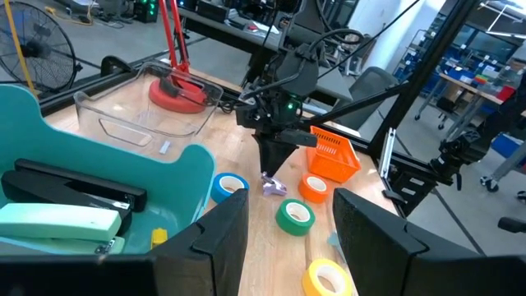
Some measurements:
Suppose a check flags an error unless the orange tape roll at pixel column 313, row 188 sits left of the gripper from the camera's view. Would the check pass? Answer: no
If someone wants to set a spoon beside the orange tape roll at pixel column 313, row 188 on the same side as the gripper, which side, left or right, in the camera's view should they use? Answer: left
